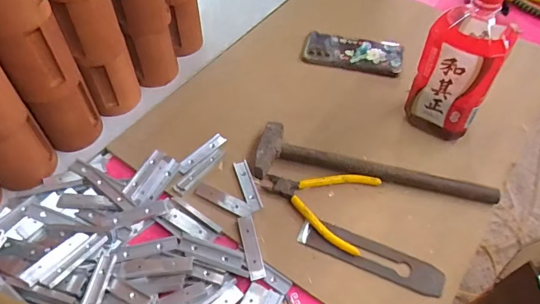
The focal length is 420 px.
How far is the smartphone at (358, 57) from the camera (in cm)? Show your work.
Edges: (303, 46), (402, 61)
True span across the view: about 17.2 cm
Span in pixels = sqrt((402 - 303)^2 + (61 - 46)^2) = 100 px
Depth = focal length * true span / span in pixels = 420 * 17.2 / 100 = 72.2 cm
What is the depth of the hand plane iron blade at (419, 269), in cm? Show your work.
Edges: (302, 226), (443, 287)
True span across the view: about 18.4 cm
Span in pixels = sqrt((443 - 302)^2 + (287 - 226)^2) = 154 px
Depth = focal length * true span / span in pixels = 420 * 18.4 / 154 = 50.2 cm
